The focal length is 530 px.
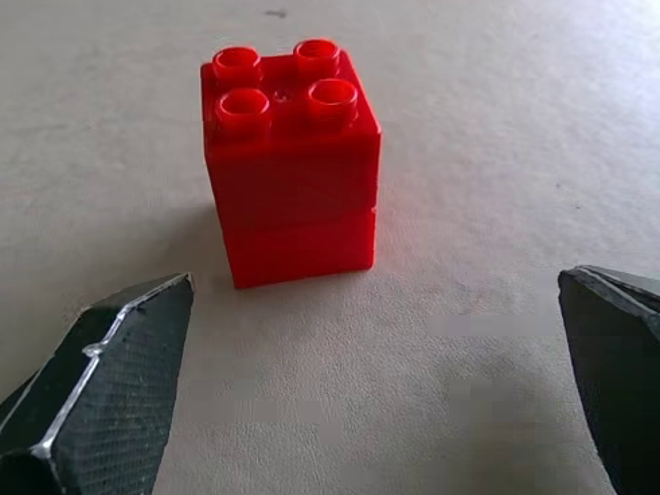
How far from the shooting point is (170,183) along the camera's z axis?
0.469 feet

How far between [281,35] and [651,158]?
0.127 meters

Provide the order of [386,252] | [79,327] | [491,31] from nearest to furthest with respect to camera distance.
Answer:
1. [79,327]
2. [386,252]
3. [491,31]

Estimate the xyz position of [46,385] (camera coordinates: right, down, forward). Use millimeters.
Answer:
(-34, 16, 64)

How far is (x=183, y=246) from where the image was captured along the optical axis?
0.128 metres

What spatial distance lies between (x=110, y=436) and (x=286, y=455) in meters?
0.037

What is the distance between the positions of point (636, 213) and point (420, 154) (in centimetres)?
5.7

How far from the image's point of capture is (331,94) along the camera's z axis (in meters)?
0.101

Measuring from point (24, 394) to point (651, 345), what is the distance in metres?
0.079

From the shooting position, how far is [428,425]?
9.8 centimetres

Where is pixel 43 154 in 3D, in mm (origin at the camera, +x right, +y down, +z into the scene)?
(-83, -27, 152)

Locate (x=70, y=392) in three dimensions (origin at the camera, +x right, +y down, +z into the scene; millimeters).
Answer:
(-30, 17, 62)

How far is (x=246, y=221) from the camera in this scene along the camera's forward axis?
106mm

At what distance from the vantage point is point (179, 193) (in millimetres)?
140

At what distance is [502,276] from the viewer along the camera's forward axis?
0.394 feet

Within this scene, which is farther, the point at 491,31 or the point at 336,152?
the point at 491,31

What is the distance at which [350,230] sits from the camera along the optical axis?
0.369 feet

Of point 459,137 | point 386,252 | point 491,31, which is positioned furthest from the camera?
point 491,31

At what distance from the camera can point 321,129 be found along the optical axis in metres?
0.099

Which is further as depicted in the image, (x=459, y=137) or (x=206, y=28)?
(x=206, y=28)

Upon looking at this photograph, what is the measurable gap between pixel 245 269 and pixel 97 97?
0.095m

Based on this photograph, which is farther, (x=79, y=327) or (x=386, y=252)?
(x=386, y=252)

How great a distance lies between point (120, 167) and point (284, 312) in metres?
0.069
